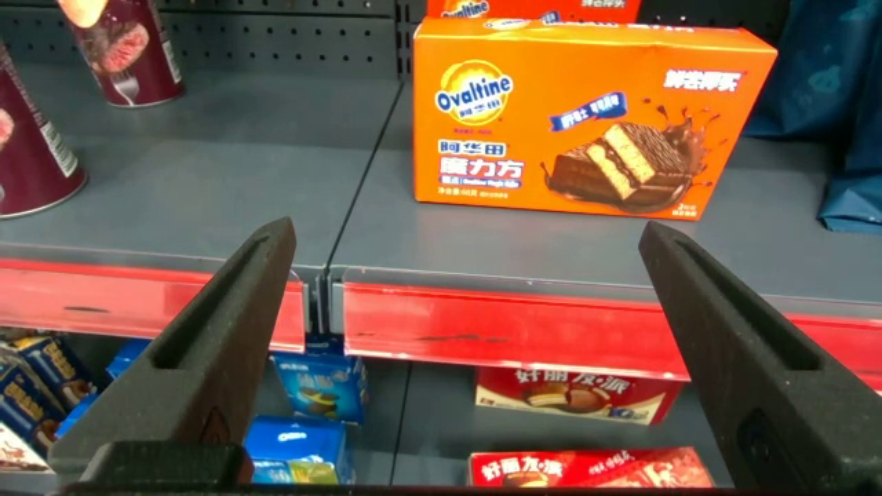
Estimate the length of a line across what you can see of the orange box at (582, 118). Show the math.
Physical span ≈ 17.4 cm
Edge pixels: (414, 111), (742, 125)
Span in the image = √((742 - 414)² + (125 - 111)²) = 328 px
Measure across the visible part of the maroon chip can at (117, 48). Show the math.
Physical span ≈ 6.7 cm
Edge pixels: (87, 62), (163, 29)
Span in the image = √((163 - 87)² + (62 - 29)²) = 83 px
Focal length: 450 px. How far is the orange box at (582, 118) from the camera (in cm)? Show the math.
Distance from the camera = focal length · physical span / span in the image = 450 · 17.4 / 328 = 23.9 cm
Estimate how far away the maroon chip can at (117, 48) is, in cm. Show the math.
Distance from the camera = focal length · physical span / span in the image = 450 · 6.7 / 83 = 36.3 cm
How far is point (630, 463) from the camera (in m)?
0.478
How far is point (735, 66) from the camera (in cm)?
21.9
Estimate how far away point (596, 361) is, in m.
0.244
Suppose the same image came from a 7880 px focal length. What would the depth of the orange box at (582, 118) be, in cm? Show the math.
Distance from the camera = focal length · physical span / span in the image = 7880 · 17.4 / 328 = 418.0 cm
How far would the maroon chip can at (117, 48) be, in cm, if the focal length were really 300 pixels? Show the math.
Distance from the camera = focal length · physical span / span in the image = 300 · 6.7 / 83 = 24.2 cm
